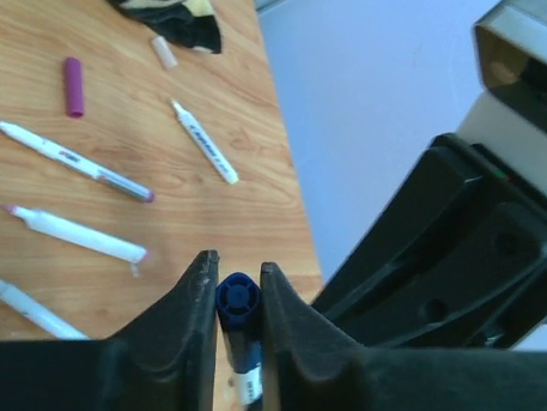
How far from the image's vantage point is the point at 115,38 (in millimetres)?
385

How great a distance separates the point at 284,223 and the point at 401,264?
1.362ft

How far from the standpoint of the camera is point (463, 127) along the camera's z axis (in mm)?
187

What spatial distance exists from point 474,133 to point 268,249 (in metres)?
0.37

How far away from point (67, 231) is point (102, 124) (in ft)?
0.34

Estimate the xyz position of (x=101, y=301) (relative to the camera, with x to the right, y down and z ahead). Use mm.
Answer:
(-111, 62, 292)

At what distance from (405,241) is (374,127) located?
21.85 inches

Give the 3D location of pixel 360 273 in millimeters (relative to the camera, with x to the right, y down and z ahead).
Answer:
(33, 26, 182)

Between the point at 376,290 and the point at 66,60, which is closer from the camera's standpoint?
the point at 376,290

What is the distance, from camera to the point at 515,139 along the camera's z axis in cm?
17.1

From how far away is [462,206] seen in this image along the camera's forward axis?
17.5 cm

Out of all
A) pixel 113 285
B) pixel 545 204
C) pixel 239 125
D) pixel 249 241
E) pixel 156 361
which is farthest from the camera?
pixel 239 125

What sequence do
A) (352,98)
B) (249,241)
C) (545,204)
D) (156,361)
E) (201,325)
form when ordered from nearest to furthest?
1. (156,361)
2. (201,325)
3. (545,204)
4. (249,241)
5. (352,98)

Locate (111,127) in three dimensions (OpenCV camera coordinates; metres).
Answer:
(-0.123, -0.059, 0.350)

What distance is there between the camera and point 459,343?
7.19 inches

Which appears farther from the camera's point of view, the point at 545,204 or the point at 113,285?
the point at 113,285

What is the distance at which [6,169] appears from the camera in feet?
0.84

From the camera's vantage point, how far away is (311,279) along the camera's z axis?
62.5cm

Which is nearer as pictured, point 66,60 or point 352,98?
point 66,60

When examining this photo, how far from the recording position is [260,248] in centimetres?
51.4

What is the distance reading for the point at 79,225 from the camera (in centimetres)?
28.0

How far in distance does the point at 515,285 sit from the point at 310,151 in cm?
59.6

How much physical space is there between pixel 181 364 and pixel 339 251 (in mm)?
660
